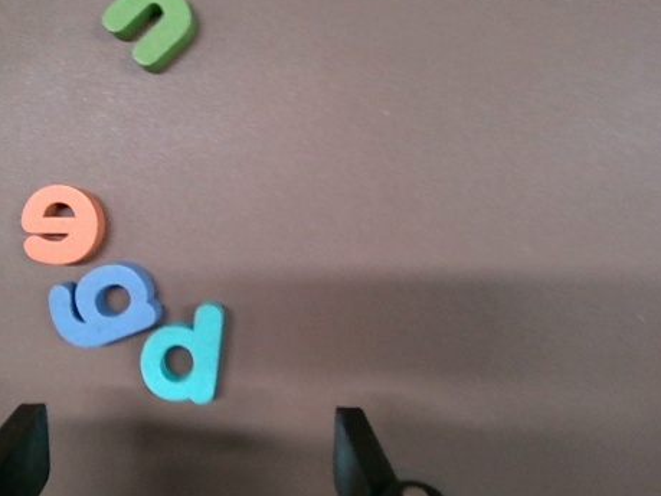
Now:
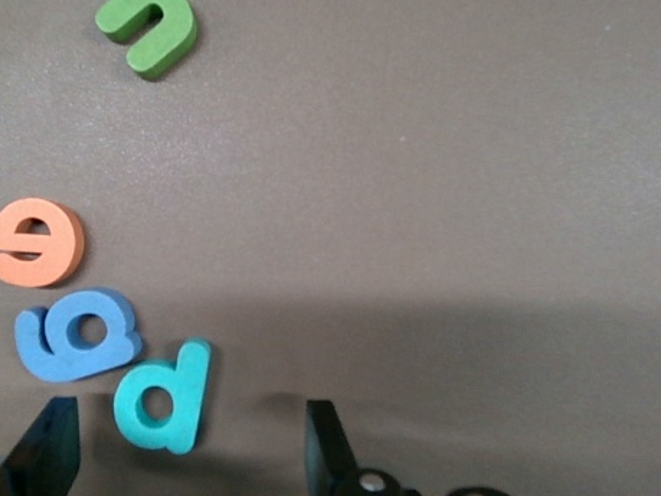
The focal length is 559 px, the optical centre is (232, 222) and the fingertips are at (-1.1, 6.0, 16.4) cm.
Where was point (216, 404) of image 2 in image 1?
[231, 358]
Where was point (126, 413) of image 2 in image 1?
[151, 370]
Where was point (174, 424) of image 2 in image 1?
[195, 378]
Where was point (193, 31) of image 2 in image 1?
[191, 25]
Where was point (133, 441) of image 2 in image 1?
[159, 395]
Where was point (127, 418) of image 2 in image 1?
[153, 375]
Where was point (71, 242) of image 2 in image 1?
[93, 223]
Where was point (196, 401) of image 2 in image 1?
[213, 356]
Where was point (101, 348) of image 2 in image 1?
[126, 314]
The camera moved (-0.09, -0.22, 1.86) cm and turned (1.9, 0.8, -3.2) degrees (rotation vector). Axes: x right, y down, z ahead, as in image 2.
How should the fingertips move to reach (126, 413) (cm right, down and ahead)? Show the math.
In image 1: (151, 370)
Lens distortion: small
Corrected for the turn = (151, 370) rotated by (-1.9, -0.8, 3.2) degrees = (133, 385)
Disparity in y = 385 - 413 = -28 px
Pixels from centre = 385 - 222 = 163 px
Depth = (focal length * move down - pixels from centre * move ahead) / disparity = (559 * (-0.22) - 163 * 1.86) / (-28) = (-122.98 - 303.18) / (-28) = -426.16 / (-28) = 15.2 cm
Right of the camera = (x - centre x) * depth / focal length = (126 - 232) * 15.2 / 559 = -2.9 cm
Down from the camera = (y - centre y) * depth / focal length = (413 - 222) * 15.2 / 559 = 5.2 cm
Offset = (right, down, depth) - fingertips = (-2.9, 5.2, 15.2) - (-1.1, 6.0, 16.4) = (-1.8, -0.8, -1.2) cm
If I closed now, would that point be between the fingertips? yes
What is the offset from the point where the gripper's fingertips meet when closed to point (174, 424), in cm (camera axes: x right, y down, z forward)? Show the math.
In image 1: (195, 378)
Lens distortion: small
Corrected for the turn = (195, 378) rotated by (-1.9, -0.8, 3.2) degrees = (177, 396)
Disparity in y = 396 - 424 = -28 px
Pixels from centre = 396 - 222 = 174 px
Depth = (focal length * move down - pixels from centre * move ahead) / disparity = (559 * (-0.22) - 174 * 1.86) / (-28) = (-122.98 - 323.64) / (-28) = -446.62 / (-28) = 16.0 cm
Right of the camera = (x - centre x) * depth / focal length = (174 - 232) * 16.0 / 559 = -1.7 cm
Down from the camera = (y - centre y) * depth / focal length = (424 - 222) * 16.0 / 559 = 5.8 cm
Offset = (right, down, depth) - fingertips = (-1.7, 5.8, 16.0) - (-1.1, 6.0, 16.4) = (-0.6, -0.2, -0.4) cm
If I closed now, would that point be between the fingertips? yes
